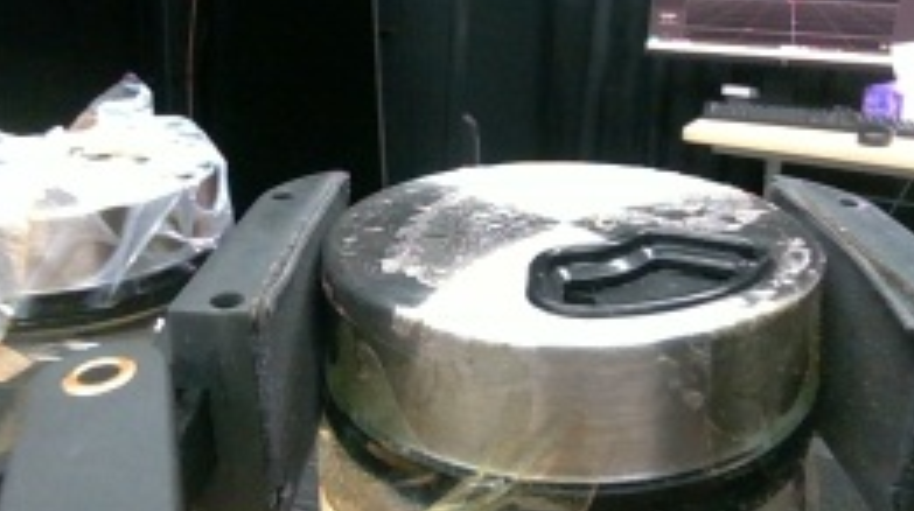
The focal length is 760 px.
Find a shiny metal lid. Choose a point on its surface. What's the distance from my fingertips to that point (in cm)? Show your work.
Where the fingertips would meet: at (549, 233), depth ~ 11.2 cm
Shiny metal lid: at (576, 302), depth ~ 7.4 cm
Forward = object depth - fingertip depth = 7.4 - 11.2 = -3.8 cm
Right of the fingertips ~ 0.0 cm
Down from the fingertips ~ 0.4 cm
Straight-line distance = sqrt(forward**2 + right**2 + down**2) = sqrt((-3.8)**2 + 0.0**2 + 0.4**2) = 3.8 cm
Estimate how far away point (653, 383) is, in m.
0.066
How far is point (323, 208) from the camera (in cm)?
9.0
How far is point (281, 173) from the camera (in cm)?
148.1
